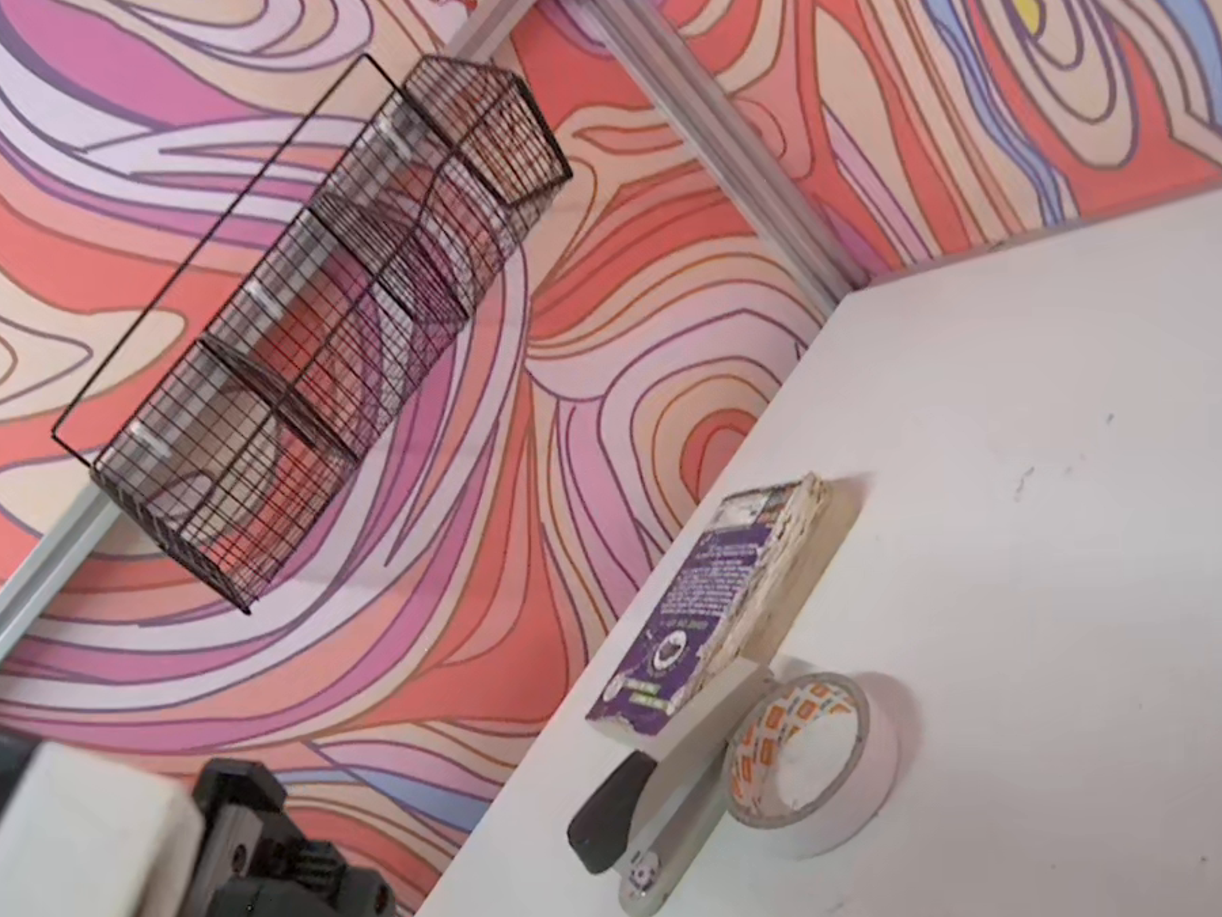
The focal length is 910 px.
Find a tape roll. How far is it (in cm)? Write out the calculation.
Position in the image: (811, 762)
Edge pixels: (745, 831), (874, 702)
Span in pixels = √((874 − 745)² + (831 − 702)²) = 182 px
True span ≈ 8.7 cm
Distance from the camera = focal length × true span / span in pixels = 910 × 8.7 / 182 = 43.5 cm
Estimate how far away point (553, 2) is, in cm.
76.3
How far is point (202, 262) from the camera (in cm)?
67.9
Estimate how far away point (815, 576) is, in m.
0.583
